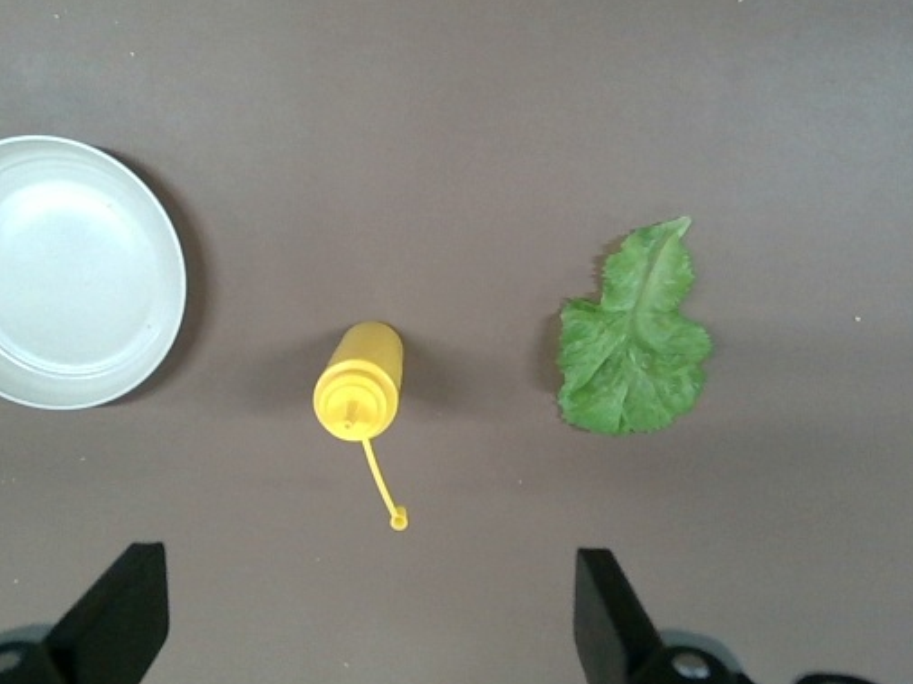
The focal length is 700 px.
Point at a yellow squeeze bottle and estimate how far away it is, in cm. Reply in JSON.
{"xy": [356, 392], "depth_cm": 38.0}
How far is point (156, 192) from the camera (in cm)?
51.3
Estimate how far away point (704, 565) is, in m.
0.557
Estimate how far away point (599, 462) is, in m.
0.544
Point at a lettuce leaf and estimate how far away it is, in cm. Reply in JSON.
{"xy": [632, 356], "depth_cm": 51.9}
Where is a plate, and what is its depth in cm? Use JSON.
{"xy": [47, 266], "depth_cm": 51.9}
